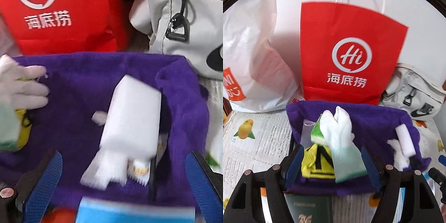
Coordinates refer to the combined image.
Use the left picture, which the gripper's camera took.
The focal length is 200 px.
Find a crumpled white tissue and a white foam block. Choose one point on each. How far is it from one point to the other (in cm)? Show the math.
Crumpled white tissue: at (104, 172), depth ≈ 19.4 cm
White foam block: at (133, 123), depth ≈ 19.3 cm
Gap across the image ≈ 5.9 cm
Depth gap = 19.4 − 19.3 = 0.1 cm
Distance = √(gap across the image² + depth gap²) = √(5.9² + 0.1²) = 5.9 cm
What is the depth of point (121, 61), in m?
0.291
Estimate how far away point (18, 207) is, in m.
0.063
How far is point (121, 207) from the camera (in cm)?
13.2
